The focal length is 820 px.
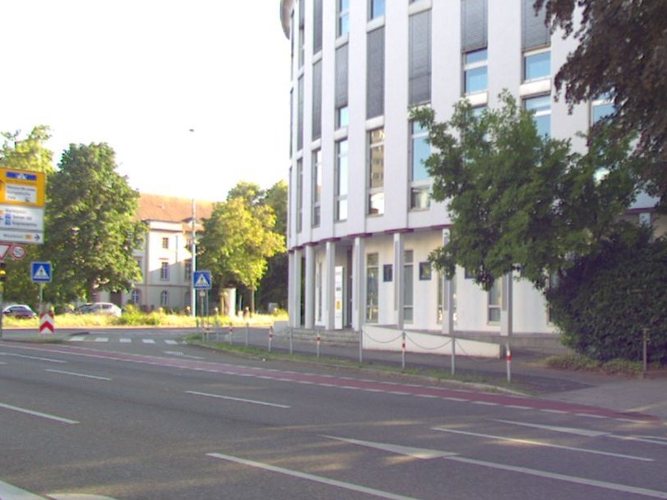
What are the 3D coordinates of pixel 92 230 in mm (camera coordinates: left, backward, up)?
(20971, -75825, 1642)

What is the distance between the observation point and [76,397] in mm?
12701

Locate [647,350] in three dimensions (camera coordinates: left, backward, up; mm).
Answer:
(-7055, -17782, -2192)

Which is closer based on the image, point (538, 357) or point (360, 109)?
point (538, 357)

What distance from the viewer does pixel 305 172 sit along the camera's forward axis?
36.1m

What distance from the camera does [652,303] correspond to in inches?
686

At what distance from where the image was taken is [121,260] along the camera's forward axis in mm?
78754

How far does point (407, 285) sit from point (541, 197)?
13272 millimetres

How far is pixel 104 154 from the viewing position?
8021 centimetres

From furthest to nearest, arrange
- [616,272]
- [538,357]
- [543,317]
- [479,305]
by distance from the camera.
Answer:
1. [479,305]
2. [543,317]
3. [538,357]
4. [616,272]

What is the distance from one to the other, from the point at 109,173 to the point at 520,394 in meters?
70.7

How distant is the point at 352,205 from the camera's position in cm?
3154

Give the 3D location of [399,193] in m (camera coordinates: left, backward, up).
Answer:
(-2.42, -29.15, 1.91)

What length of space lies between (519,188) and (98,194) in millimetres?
65700

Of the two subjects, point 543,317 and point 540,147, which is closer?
point 540,147

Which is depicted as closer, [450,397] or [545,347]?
[450,397]

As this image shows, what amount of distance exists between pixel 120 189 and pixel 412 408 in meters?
71.2

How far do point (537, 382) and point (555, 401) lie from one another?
2943 millimetres

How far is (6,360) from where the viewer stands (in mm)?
21092

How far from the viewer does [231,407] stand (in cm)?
1202

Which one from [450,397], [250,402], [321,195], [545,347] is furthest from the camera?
[321,195]

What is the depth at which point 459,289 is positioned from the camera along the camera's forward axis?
1128 inches

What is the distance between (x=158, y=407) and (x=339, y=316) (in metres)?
21.2
